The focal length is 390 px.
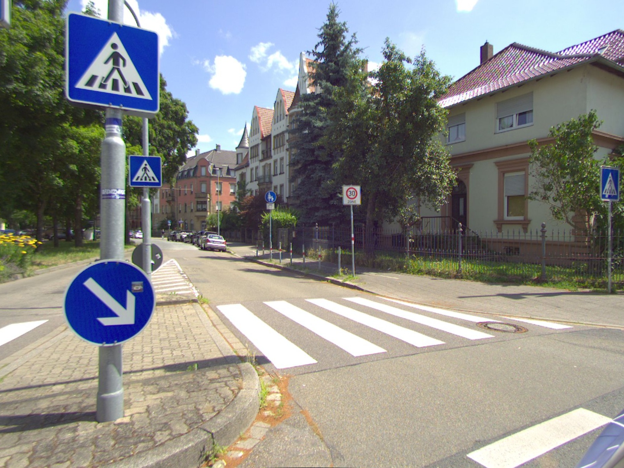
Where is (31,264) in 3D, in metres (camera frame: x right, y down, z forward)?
(-11.24, 1.17, 15.52)

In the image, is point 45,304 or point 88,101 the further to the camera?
point 45,304

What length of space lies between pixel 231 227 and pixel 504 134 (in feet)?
131

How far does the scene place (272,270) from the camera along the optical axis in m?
16.1

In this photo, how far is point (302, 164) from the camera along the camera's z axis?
2321 centimetres

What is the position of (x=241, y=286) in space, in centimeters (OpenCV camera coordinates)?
(-188, 136, 1035)

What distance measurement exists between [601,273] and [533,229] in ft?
15.8

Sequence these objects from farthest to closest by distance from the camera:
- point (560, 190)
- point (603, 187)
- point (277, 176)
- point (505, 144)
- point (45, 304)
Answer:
point (277, 176) → point (505, 144) → point (560, 190) → point (603, 187) → point (45, 304)

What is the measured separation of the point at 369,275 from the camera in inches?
499

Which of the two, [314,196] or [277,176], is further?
[277,176]

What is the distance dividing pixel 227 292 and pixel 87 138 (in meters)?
16.8

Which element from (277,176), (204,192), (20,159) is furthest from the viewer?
(204,192)

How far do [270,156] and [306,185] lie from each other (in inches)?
1136

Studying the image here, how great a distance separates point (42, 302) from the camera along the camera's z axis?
8.35m

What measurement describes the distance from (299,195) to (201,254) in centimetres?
709

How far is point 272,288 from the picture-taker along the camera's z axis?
1019cm

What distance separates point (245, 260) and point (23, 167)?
37.6ft

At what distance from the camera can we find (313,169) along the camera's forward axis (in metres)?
23.0

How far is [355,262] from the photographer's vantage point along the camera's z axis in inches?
631

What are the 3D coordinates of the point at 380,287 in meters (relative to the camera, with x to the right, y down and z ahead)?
(1.89, 1.40, 10.60)

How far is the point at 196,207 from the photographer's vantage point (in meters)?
74.0

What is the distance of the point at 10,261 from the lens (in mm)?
13080
